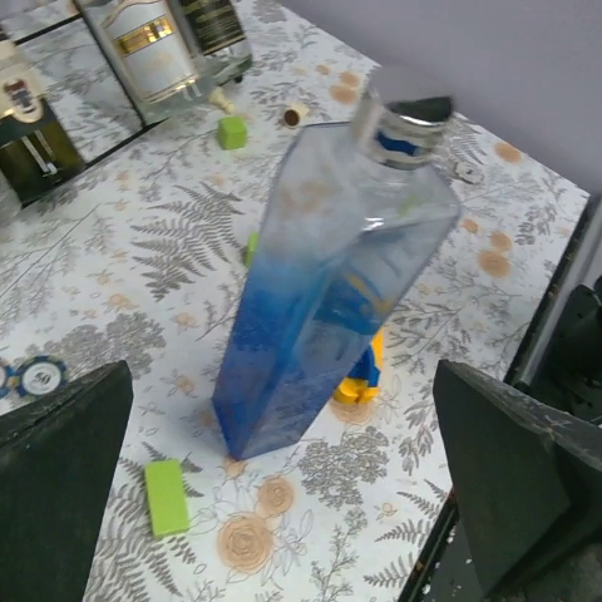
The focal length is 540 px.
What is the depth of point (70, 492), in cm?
10.7
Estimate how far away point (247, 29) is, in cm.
75.2
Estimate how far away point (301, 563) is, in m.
0.389
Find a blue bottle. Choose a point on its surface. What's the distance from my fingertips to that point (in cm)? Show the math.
Where the fingertips would meet: pixel (283, 375), depth ≈ 14.9 cm
Blue bottle: pixel (327, 289), depth ≈ 23.2 cm
Forward = object depth - fingertip depth = 23.2 - 14.9 = 8.3 cm
Right of the fingertips ≈ 1.8 cm
Down from the fingertips ≈ -2.6 cm
Straight-line distance = √(forward² + right² + down²) = √(8.3² + 1.8² + (-2.6)²) = 8.9 cm
